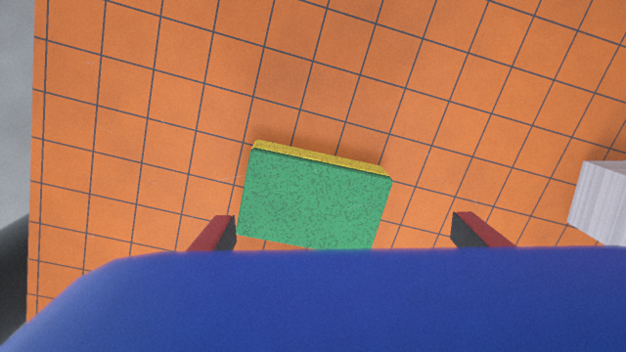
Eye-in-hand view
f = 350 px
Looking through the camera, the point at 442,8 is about 212 millimeters away.
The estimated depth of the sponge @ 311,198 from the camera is 218 millimeters.
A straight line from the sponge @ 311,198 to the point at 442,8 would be 143 millimeters long.
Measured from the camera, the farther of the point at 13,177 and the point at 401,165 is the point at 13,177.
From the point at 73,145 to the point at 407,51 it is 227 millimeters.
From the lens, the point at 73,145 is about 229 millimeters away.
